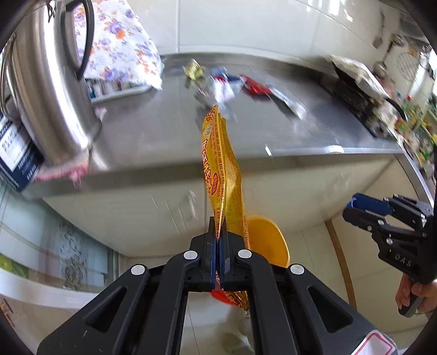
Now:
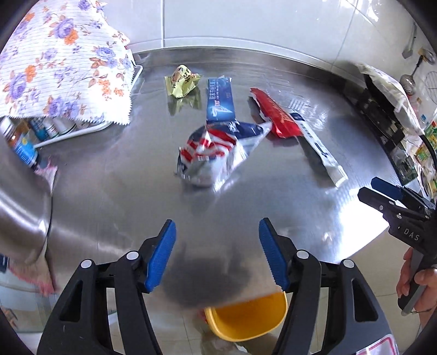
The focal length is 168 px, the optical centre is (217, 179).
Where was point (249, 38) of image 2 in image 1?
[239, 45]
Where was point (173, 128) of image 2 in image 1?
[190, 91]
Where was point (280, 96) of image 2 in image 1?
[261, 80]
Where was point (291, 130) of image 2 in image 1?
[264, 91]
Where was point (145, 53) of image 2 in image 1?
[165, 56]
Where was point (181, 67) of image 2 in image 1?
[192, 60]
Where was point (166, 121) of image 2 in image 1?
[185, 89]
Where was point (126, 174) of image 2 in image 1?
[162, 107]
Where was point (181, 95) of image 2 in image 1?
[193, 77]
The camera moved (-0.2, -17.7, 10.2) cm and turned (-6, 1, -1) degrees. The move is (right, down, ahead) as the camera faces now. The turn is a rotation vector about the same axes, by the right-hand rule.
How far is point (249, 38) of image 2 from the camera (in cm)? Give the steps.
In image 1: (239, 45)
Lens distortion: too large to triangulate
Depth by eye: about 34.0 cm
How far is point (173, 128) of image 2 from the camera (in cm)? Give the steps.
In image 1: (190, 91)
Lens distortion: too large to triangulate
Depth by eye: about 24.0 cm
